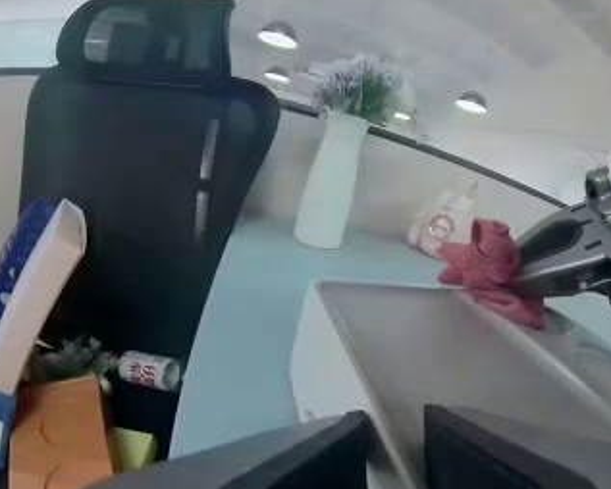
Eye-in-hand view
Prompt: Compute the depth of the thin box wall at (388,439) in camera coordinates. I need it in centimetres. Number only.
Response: 9.3

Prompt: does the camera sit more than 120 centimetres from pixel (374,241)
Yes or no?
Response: no

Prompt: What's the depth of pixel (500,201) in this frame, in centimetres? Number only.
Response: 73.5

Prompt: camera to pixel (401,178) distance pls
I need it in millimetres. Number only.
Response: 687

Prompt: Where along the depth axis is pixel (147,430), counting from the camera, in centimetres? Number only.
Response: 46.9

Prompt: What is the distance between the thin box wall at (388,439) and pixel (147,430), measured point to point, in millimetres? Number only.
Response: 561

